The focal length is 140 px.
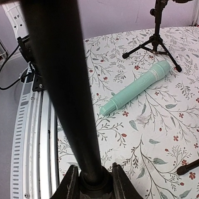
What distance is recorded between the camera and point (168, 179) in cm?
23.0

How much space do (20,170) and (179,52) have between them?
60.9 centimetres

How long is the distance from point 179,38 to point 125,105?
1.337 ft

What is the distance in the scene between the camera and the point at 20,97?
0.411 metres

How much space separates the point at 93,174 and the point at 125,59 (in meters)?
0.424

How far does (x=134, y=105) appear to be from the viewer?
341mm

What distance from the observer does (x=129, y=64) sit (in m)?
0.427

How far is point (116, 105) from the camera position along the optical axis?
1.046ft

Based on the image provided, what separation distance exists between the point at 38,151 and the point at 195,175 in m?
0.357

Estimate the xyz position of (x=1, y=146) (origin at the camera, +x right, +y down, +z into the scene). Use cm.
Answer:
(-27.2, 13.3, 31.5)

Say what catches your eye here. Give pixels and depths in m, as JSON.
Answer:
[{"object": "metal rail", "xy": [39, 136], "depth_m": 0.324}]

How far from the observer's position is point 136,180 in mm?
241

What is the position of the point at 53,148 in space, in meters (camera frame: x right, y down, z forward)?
(-0.105, 0.114, 0.303)

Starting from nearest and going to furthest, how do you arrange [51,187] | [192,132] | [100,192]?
[100,192] < [51,187] < [192,132]

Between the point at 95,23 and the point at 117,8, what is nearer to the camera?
the point at 117,8

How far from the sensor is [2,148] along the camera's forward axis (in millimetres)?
312

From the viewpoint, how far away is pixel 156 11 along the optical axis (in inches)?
12.15
